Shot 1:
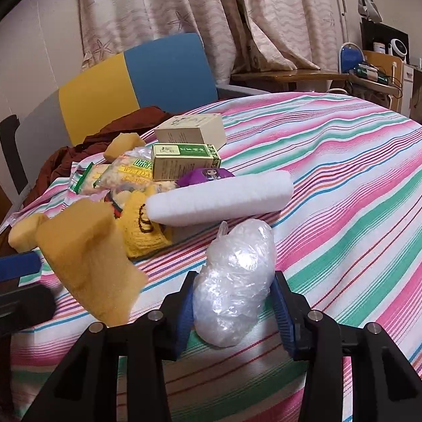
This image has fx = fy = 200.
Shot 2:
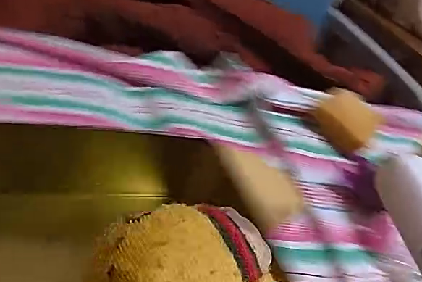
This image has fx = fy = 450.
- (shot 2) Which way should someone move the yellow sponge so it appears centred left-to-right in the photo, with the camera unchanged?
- Left.
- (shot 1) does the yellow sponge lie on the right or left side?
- Left.
